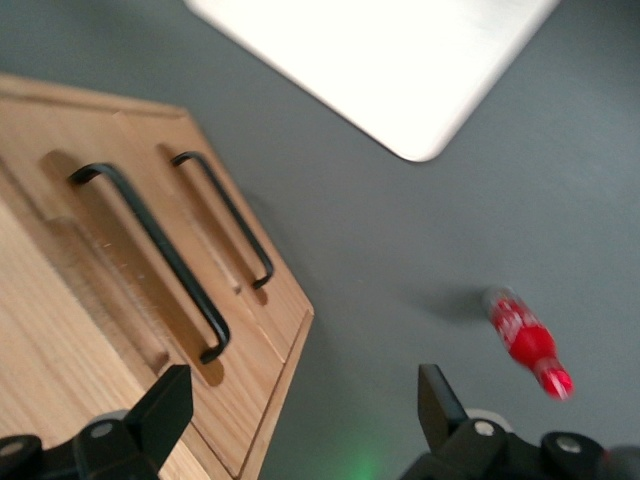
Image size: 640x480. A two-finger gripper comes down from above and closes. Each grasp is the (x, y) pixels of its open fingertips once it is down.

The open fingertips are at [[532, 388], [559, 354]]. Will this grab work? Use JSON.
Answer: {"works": true}

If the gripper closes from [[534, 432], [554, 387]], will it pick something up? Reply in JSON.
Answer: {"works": false, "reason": "finger_hits_object"}

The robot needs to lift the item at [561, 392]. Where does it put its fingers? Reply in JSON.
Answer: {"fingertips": [[519, 369], [579, 367]]}

